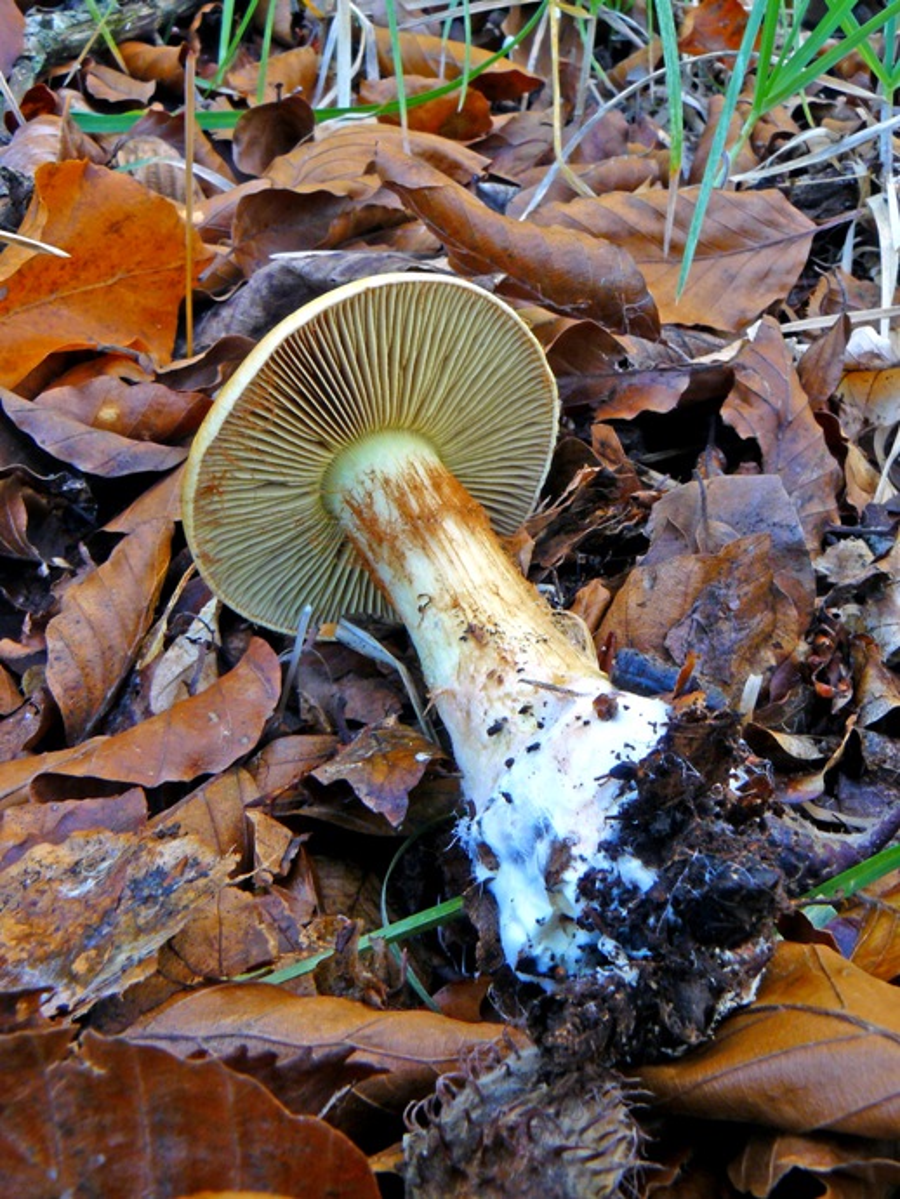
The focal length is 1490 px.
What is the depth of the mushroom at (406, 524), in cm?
23.7
